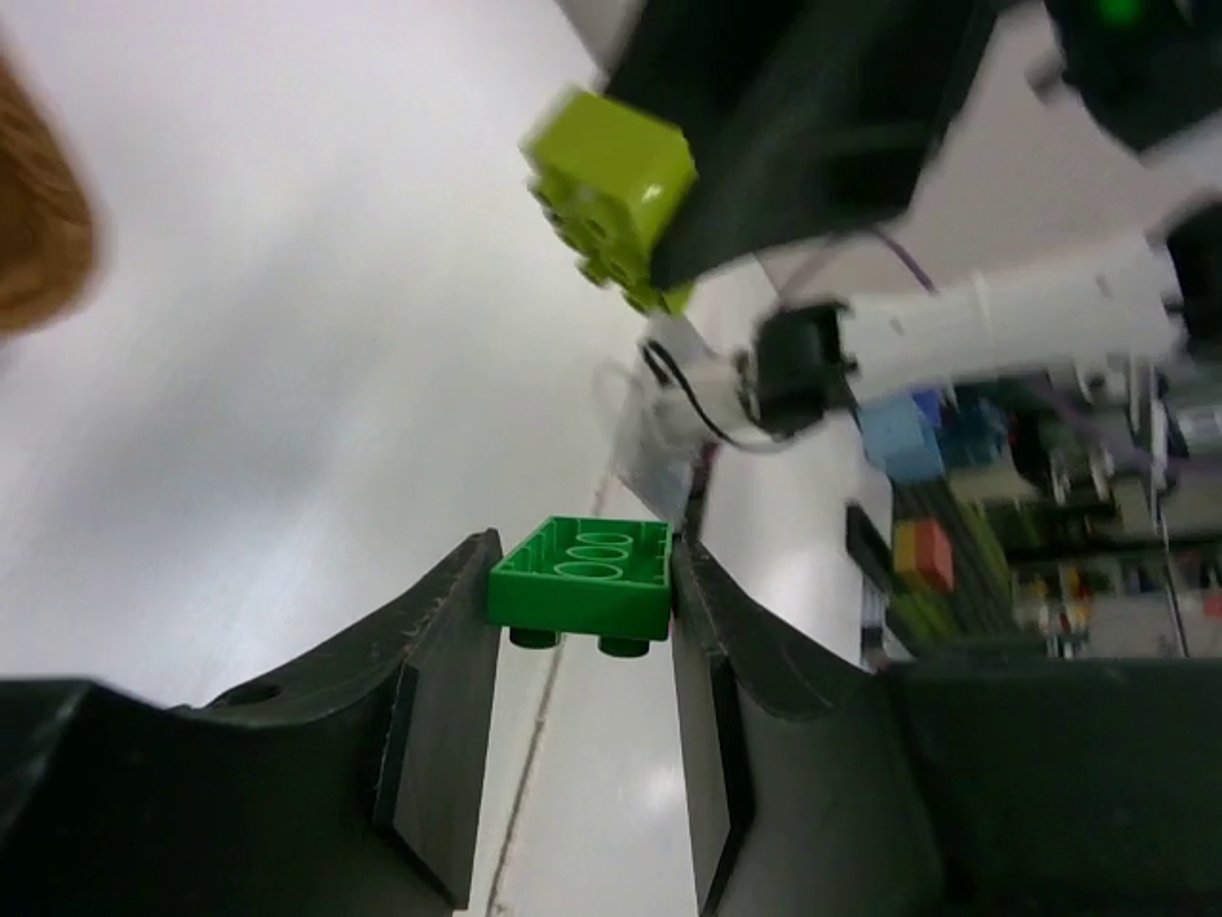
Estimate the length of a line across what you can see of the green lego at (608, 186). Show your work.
Actual size ≈ 3.9 cm
Endpoints: (605, 283), (612, 101)
Size in pixels = √((612 - 605)² + (283 - 101)²) = 182 px
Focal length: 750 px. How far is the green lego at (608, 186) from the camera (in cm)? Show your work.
Distance = focal length × actual size / size in pixels = 750 × 3.9 / 182 = 16.1 cm
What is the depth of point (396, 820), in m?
0.074
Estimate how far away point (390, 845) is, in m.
0.073
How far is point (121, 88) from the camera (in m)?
0.313
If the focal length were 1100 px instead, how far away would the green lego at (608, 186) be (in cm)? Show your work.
Distance = focal length × actual size / size in pixels = 1100 × 3.9 / 182 = 23.6 cm
